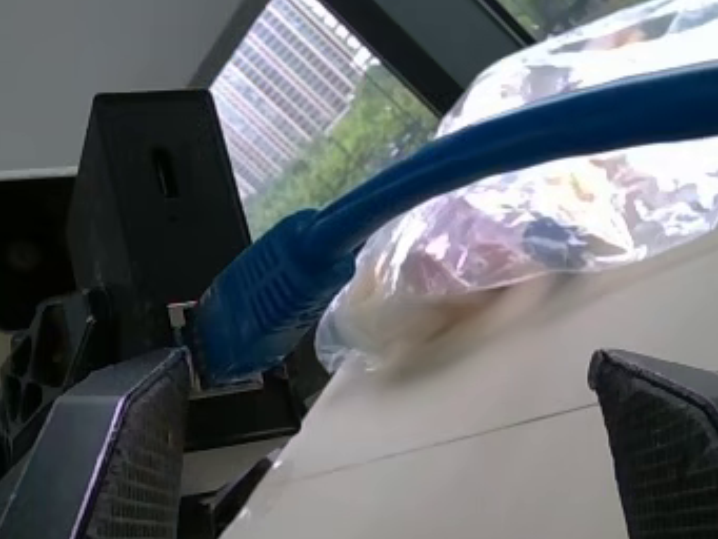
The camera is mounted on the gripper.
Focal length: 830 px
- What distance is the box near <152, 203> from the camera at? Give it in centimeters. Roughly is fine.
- About 14 cm.
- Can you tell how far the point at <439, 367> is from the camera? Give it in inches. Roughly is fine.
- About 22 in.
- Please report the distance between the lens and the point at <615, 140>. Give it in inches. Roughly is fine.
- About 3 in.
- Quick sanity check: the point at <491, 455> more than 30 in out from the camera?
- No.
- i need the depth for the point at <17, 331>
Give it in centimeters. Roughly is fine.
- About 20 cm.
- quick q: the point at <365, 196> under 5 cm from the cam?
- No.
